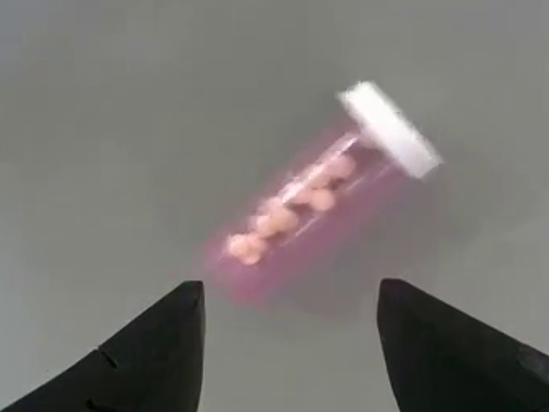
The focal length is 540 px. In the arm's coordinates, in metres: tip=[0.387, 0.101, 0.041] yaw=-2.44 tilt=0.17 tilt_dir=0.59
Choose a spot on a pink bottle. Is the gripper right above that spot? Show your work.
Pink bottle: at (371, 154)
Going straight down, the gripper lands at: (319, 222)
Offset right in the image ≈ 0.014 m
Offset up in the image ≈ 0.021 m
Image right, in the arm's axes = (cos(yaw), sin(yaw)) = (cos(-2.44), sin(-2.44)) = (-0.764, -0.645)
Image up, in the arm's axes = (-sin(yaw), cos(yaw)) = (0.645, -0.764)
Move = offset right * image right + offset up * image up = 0.014 * (-0.764, -0.645) + 0.021 * (0.645, -0.764) = (0.003, -0.025) m
New position = tip + move = (0.387, 0.101) + (0.003, -0.025) = (0.390, 0.076) m
Length of the move = sqrt(0.003^2 + (-0.025)^2) = 0.025 m
Lined up (within 0.02 m)? 0.025 >= 0.02, so no
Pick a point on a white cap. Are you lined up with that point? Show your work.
White cap: at (380, 119)
Going straight down, the gripper lands at: (319, 222)
Offset right in the image ≈ 0.015 m
Offset up in the image ≈ 0.030 m
Image right, in the arm's axes = (cos(yaw), sin(yaw)) = (cos(-2.44), sin(-2.44)) = (-0.764, -0.645)
Image up, in the arm's axes = (-sin(yaw), cos(yaw)) = (0.645, -0.764)
Move = offset right * image right + offset up * image up = 0.015 * (-0.764, -0.645) + 0.030 * (0.645, -0.764) = (0.008, -0.033) m
New position = tip + move = (0.387, 0.101) + (0.008, -0.033) = (0.395, 0.068) m
Length of the move = sqrt(0.008^2 + (-0.033)^2) = 0.034 m
Lined up (within 0.02 m)? 0.034 >= 0.02, so no
